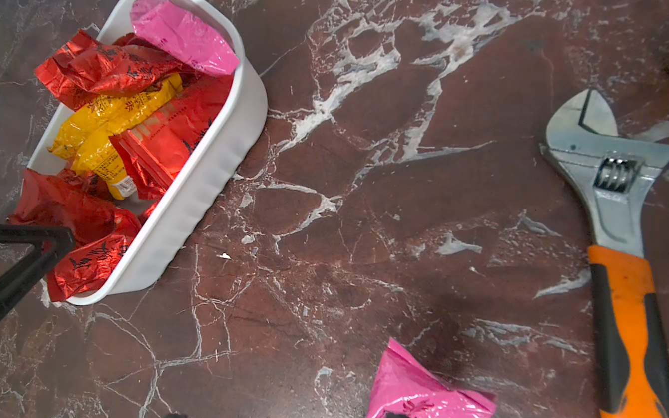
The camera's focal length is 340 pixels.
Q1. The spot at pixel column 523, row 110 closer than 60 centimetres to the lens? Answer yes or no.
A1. Yes.

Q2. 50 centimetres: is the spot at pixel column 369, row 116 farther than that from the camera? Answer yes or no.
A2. No.

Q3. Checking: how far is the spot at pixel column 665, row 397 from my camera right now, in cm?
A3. About 18.4 centimetres.

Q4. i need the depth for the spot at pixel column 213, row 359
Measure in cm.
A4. Depth: 26.7 centimetres.

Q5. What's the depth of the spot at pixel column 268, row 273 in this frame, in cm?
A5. The spot at pixel column 268, row 273 sits about 26.8 centimetres away.

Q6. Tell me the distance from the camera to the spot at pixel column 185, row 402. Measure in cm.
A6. About 26.8 centimetres.

